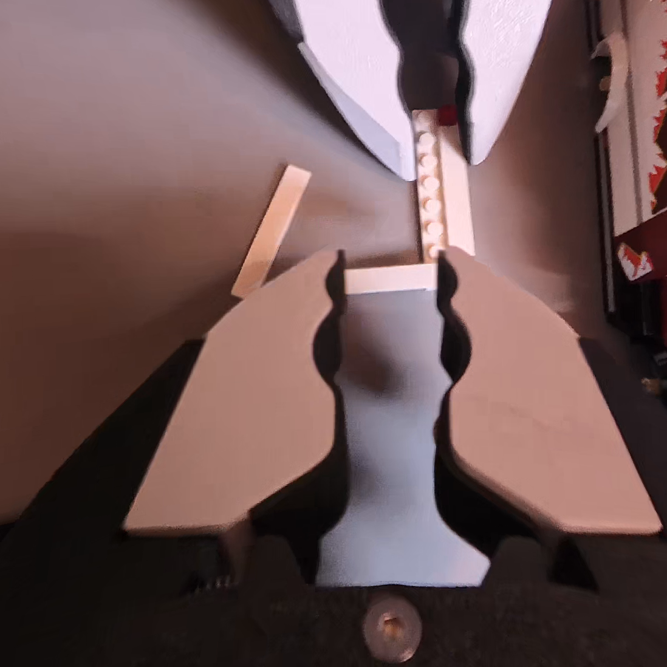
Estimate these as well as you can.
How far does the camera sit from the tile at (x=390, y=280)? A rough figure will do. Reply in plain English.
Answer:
From the viewpoint of this photo, the tile at (x=390, y=280) is 16 centimeters away.
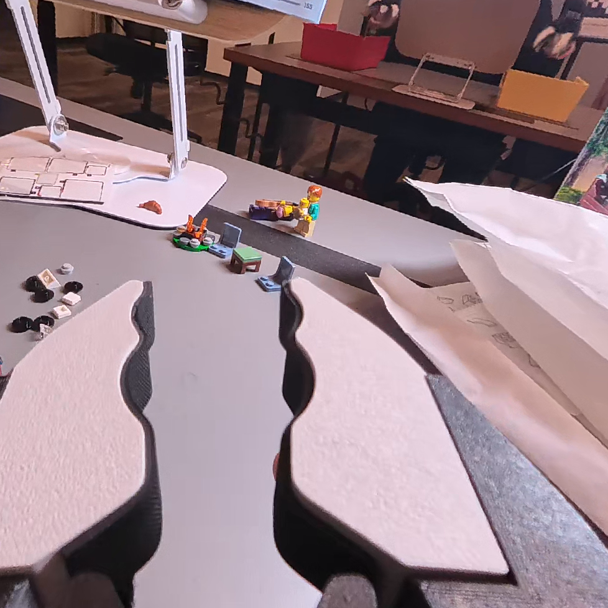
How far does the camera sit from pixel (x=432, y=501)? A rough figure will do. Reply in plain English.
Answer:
From the viewpoint of this photo, pixel (x=432, y=501) is 7 centimeters away.
